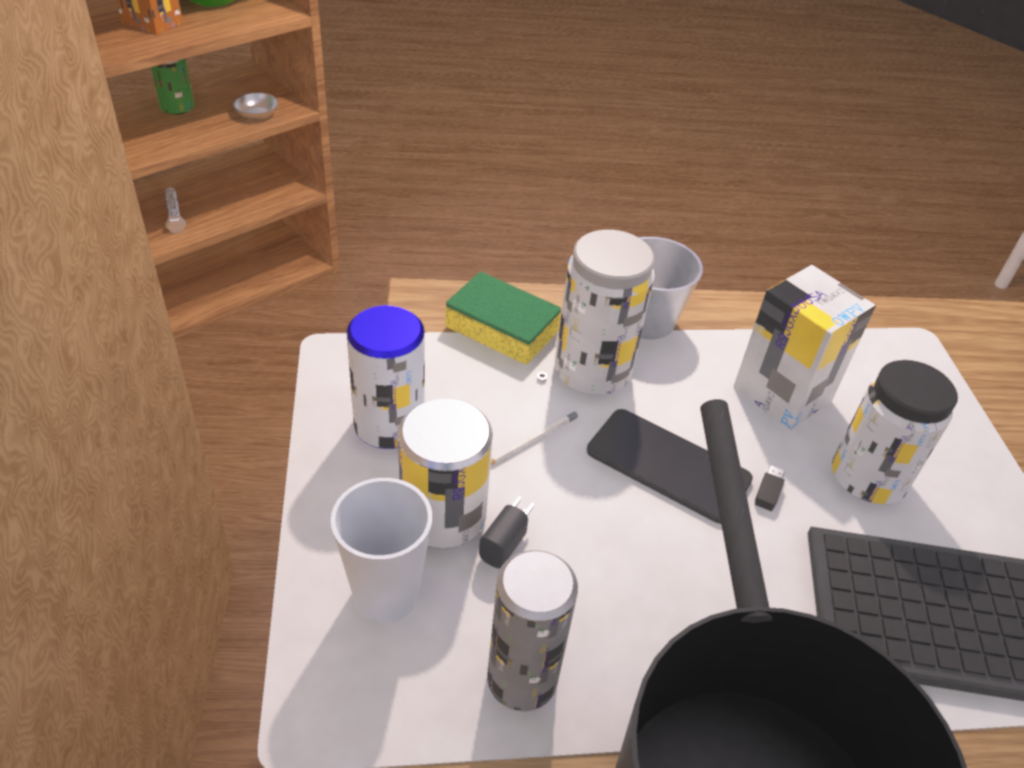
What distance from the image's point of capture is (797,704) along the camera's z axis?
0.661 meters

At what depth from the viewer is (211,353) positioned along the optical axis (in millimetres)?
1759

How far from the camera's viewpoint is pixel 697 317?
994 mm

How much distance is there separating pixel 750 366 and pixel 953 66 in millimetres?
2598

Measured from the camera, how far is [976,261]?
7.097 feet

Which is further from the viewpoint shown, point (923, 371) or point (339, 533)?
point (923, 371)

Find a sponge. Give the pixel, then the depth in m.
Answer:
[502, 317], 0.915 m

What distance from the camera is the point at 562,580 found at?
22.90 inches

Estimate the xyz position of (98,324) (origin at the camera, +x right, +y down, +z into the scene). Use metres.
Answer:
(-0.388, -0.056, 0.845)

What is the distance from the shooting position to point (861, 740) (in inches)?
24.76

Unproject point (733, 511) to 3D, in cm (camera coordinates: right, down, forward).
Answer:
(15.8, 9.1, 64.1)

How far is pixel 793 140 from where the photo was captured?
252.0 cm

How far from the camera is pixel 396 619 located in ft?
2.297

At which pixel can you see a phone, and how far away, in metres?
(659, 461), 0.827 metres

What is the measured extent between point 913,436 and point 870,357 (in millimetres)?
232

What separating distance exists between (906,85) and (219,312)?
7.305 feet

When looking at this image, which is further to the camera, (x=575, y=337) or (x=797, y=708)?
(x=575, y=337)

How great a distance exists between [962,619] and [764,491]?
0.603 ft

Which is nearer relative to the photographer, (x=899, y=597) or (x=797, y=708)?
(x=797, y=708)
